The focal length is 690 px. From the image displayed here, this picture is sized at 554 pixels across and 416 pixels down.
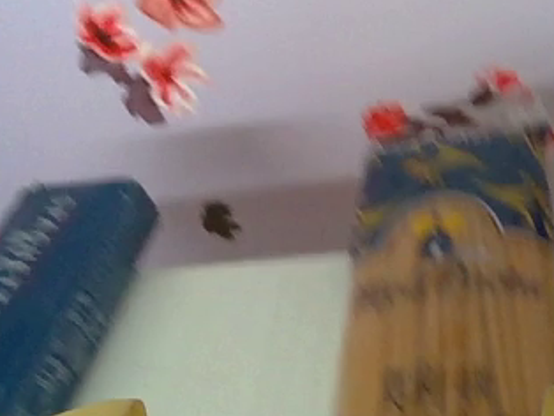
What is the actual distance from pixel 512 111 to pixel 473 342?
239 mm

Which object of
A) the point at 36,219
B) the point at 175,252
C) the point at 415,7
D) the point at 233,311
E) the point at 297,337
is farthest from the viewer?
the point at 175,252

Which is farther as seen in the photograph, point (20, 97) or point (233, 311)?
point (20, 97)

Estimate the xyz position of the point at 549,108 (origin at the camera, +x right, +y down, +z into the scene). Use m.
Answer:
(0.165, -0.060, 0.400)

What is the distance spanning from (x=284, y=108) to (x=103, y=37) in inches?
5.00

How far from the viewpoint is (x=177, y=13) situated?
0.422 m

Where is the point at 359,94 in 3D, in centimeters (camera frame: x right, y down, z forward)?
(5.2, -7.2, 42.9)

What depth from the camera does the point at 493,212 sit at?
240 mm

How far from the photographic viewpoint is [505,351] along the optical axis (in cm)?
20.2

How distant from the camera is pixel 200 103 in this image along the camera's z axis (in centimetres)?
47.0

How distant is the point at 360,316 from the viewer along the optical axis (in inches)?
9.33

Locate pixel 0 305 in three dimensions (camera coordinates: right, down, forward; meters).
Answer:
(-0.112, 0.039, 0.293)

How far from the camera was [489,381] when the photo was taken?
19.8 cm

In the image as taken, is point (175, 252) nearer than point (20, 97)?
No

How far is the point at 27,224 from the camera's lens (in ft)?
1.089

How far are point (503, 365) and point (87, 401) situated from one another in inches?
6.75

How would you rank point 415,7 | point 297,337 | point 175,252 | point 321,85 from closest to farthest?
point 297,337, point 415,7, point 321,85, point 175,252

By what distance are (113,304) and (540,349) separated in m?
0.187

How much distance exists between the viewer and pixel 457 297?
0.223 m

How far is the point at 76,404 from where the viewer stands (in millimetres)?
290

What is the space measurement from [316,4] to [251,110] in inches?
3.79

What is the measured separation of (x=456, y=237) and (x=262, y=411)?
0.094 metres

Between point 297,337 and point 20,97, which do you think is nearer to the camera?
point 297,337
